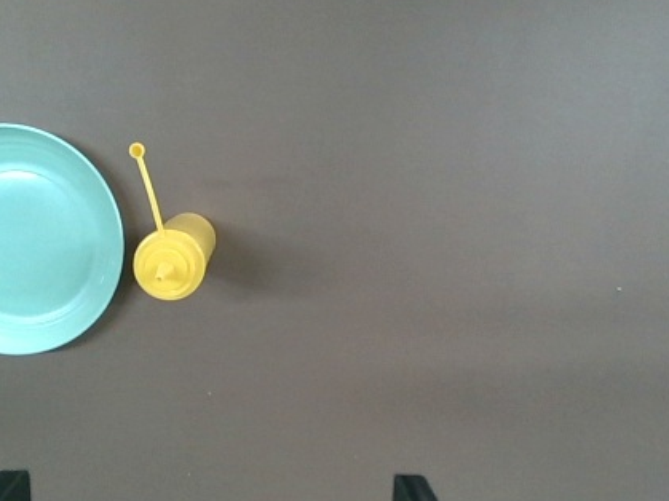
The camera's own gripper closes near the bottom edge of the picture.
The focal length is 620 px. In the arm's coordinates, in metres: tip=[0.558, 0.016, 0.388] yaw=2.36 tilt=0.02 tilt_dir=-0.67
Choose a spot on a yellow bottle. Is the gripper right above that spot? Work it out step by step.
Yellow bottle: pixel (170, 260)
Where the gripper would land: (252, 277)
Offset right in the image ≈ -0.049 m
Offset up in the image ≈ 0.033 m
Image right, in the arm's axes = (cos(yaw), sin(yaw)) = (cos(2.36), sin(2.36)) = (-0.710, 0.704)
Image up, in the arm's axes = (-sin(yaw), cos(yaw)) = (-0.704, -0.710)
Move = offset right × image right + offset up × image up = -0.049 × (-0.710, 0.704) + 0.033 × (-0.704, -0.710) = (0.012, -0.058) m
Goal = tip + move = (0.558, 0.016) + (0.012, -0.058) = (0.570, -0.042) m
Length of the move = √(0.012² + (-0.058)²) = 0.059 m
Lined up (within 0.02 m)? 0.059 ≥ 0.02, so no
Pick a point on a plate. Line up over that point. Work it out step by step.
Plate: pixel (7, 216)
Where the gripper would land: (252, 277)
Offset right in the image ≈ -0.215 m
Offset up in the image ≈ 0.057 m
Image right, in the arm's axes = (cos(yaw), sin(yaw)) = (cos(2.36), sin(2.36)) = (-0.710, 0.704)
Image up, in the arm's axes = (-sin(yaw), cos(yaw)) = (-0.704, -0.710)
Move = offset right × image right + offset up × image up = -0.215 × (-0.710, 0.704) + 0.057 × (-0.704, -0.710) = (0.113, -0.192) m
Goal = tip + move = (0.558, 0.016) + (0.113, -0.192) = (0.671, -0.176) m
Length of the move = √(0.113² + (-0.192)²) = 0.223 m
Lined up before moving (within 0.02 m)? 0.223 ≥ 0.02, so no
